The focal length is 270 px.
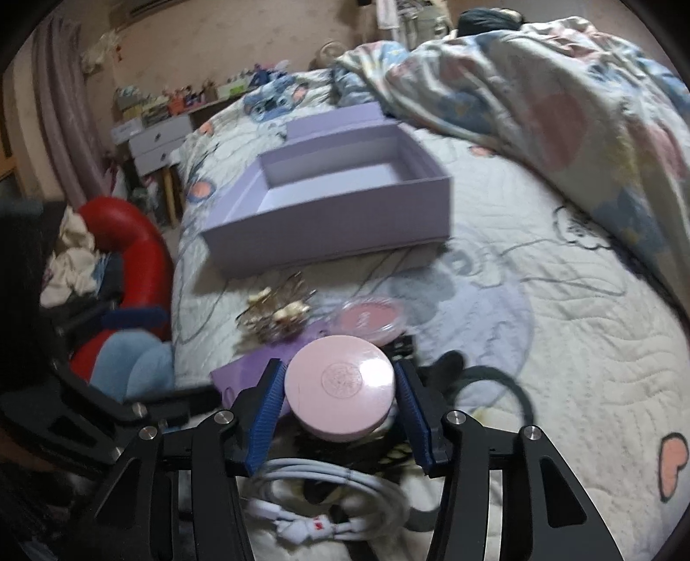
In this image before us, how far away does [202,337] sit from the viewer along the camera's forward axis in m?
0.194

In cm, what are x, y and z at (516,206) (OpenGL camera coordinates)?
(19.7, 8.7, -25.5)

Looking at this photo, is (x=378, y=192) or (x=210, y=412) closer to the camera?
(x=210, y=412)

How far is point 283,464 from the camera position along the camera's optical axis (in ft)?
0.312

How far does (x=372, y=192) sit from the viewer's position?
19.4cm

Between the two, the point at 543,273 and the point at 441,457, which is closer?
the point at 441,457

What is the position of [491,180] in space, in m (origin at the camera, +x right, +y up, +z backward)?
(0.189, 0.131, -0.294)

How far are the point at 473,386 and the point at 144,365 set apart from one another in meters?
0.298

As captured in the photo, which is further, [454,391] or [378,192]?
[378,192]

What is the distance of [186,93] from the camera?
1.261m

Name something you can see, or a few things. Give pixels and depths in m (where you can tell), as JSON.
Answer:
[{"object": "round pink case", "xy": [339, 384], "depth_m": 0.106}, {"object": "open lilac box", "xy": [328, 232], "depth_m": 0.218}, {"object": "red chair", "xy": [128, 240], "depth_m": 0.665}, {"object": "coiled white cable", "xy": [328, 502]}]

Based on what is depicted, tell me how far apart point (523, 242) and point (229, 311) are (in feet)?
0.915

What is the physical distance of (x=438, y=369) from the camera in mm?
131

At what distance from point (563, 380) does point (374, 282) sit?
0.541 ft

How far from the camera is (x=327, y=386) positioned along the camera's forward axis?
10.5cm

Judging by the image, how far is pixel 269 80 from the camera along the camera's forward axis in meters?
1.268

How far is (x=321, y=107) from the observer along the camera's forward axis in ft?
2.527

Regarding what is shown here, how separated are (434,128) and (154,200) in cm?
158.0
